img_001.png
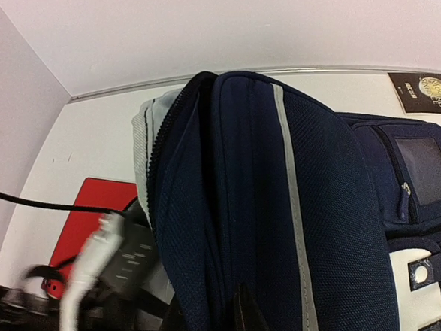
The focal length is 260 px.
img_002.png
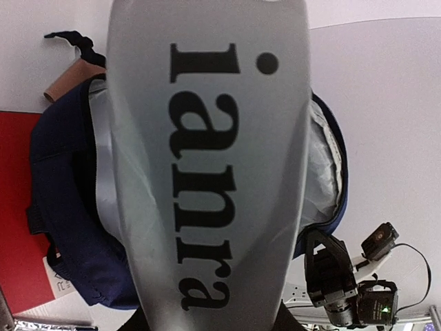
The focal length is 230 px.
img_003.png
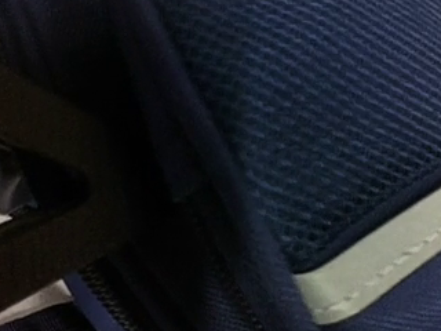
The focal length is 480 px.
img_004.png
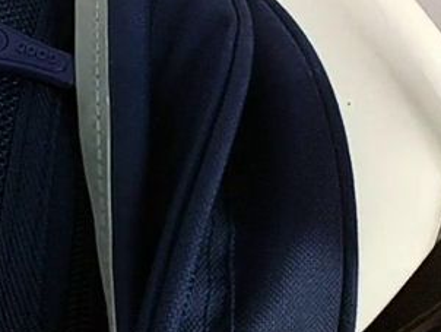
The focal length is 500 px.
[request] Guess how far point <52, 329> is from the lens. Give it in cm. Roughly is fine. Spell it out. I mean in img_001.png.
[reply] Ten centimetres
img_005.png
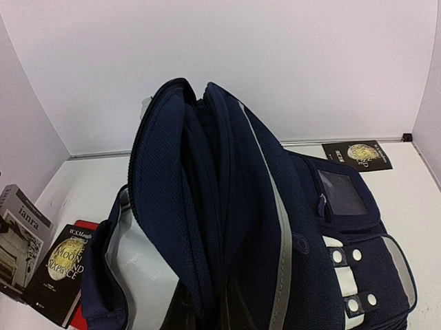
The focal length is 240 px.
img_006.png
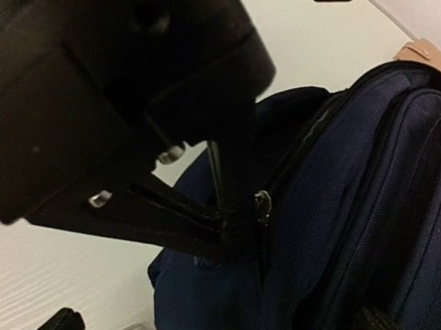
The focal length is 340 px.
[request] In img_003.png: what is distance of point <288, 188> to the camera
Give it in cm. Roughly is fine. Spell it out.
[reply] Eight centimetres
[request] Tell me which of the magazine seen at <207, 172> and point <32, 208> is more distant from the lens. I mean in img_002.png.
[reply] Point <32, 208>
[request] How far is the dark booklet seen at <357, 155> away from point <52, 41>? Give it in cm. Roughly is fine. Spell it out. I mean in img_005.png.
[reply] Eighty-five centimetres
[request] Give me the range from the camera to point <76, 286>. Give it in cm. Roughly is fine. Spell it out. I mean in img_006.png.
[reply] Twenty-two centimetres
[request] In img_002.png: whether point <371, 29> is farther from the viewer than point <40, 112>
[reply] Yep
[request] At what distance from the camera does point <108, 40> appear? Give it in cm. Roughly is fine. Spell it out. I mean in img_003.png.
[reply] Nine centimetres
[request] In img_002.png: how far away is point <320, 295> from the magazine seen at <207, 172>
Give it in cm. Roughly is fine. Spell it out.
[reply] Thirty centimetres
